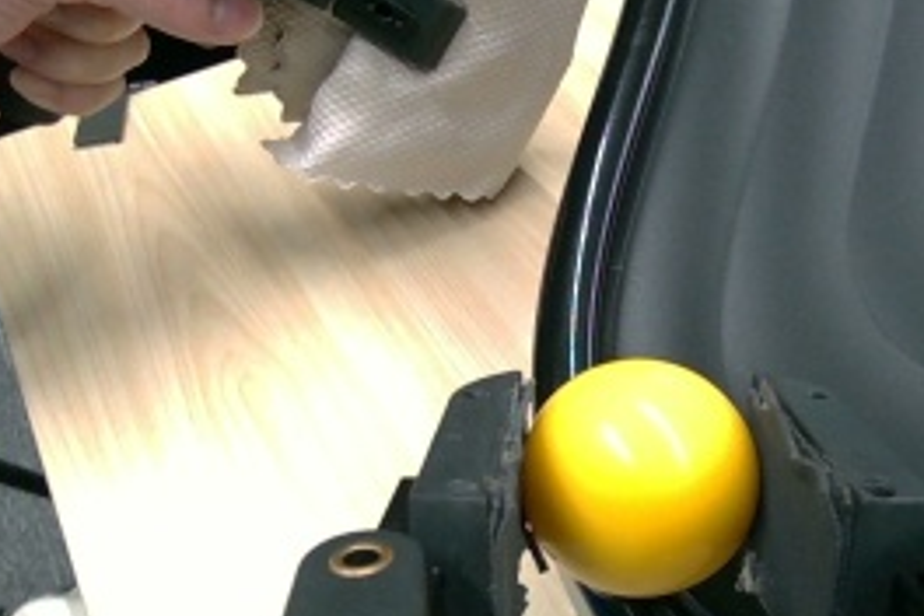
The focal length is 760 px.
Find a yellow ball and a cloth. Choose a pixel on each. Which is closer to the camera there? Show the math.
Yellow ball: at (642, 460), depth ~ 9.1 cm
Cloth: at (411, 131), depth ~ 27.5 cm
Comparison: 9.1 < 27.5
Closer to the camera: yellow ball
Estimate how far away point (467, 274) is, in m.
0.306
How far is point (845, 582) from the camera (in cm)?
7.5
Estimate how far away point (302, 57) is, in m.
0.254
